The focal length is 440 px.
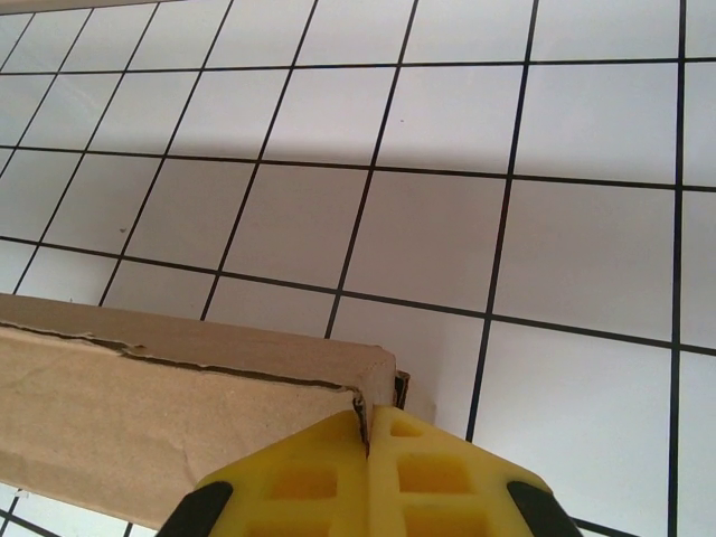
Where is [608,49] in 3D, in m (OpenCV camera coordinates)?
(0.181, -0.162, 0.317)

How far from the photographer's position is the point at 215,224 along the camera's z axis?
1.164ft

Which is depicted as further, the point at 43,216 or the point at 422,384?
the point at 43,216

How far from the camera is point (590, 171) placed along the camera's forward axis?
11.33 inches

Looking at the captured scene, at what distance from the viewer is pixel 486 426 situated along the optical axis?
0.25m

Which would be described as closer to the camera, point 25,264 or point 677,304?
point 677,304

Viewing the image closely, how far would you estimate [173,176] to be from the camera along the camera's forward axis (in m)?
0.39

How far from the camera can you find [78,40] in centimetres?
50.6

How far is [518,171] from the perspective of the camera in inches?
11.86

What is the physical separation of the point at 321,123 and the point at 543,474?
29.4 centimetres

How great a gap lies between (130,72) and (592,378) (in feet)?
1.66

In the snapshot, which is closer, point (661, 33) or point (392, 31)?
point (661, 33)

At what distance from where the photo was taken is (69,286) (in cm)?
37.3

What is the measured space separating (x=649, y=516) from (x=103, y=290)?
0.40 m

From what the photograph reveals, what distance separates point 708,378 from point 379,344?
0.18 meters

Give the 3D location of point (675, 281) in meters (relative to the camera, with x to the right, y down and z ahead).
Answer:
(0.182, 0.005, 0.251)

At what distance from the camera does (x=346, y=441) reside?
76 mm
